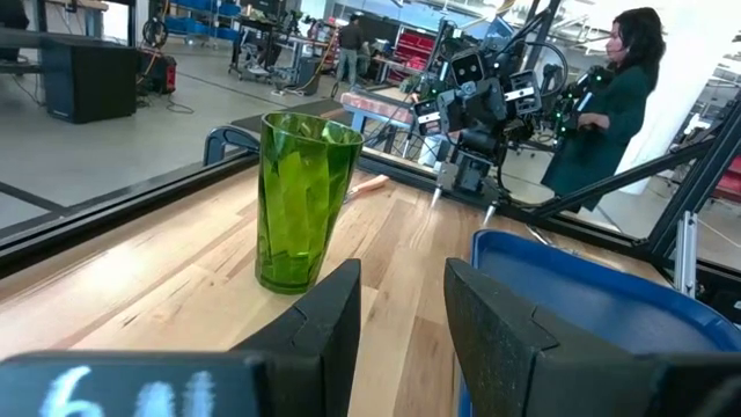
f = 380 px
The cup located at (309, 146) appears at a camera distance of 0.294 m.
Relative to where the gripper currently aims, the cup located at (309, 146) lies 0.060 m to the left and 0.003 m up.
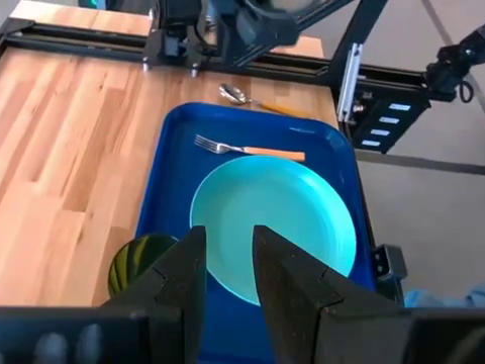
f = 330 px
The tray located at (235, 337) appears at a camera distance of 0.441 m.
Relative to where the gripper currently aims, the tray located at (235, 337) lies 0.033 m to the right and 0.289 m down.
